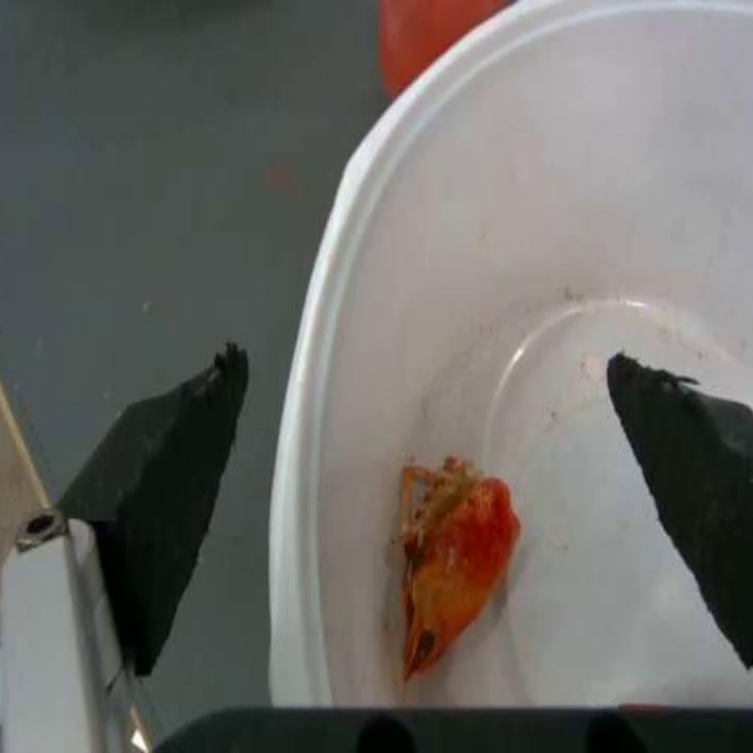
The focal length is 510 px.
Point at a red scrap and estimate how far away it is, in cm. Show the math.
Pixel: (455, 555)
Edge pixels: (403, 569), (507, 566)
Apparent size = √((507 − 403)² + (569 − 566)²) = 104 px
True size ≈ 3.2 cm
Depth = focal length × true size / apparent size = 510 × 3.2 / 104 = 15.7 cm
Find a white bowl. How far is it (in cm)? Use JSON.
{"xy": [623, 210], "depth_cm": 18.2}
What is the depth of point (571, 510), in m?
0.18
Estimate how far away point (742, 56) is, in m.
0.15
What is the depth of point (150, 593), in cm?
8.5
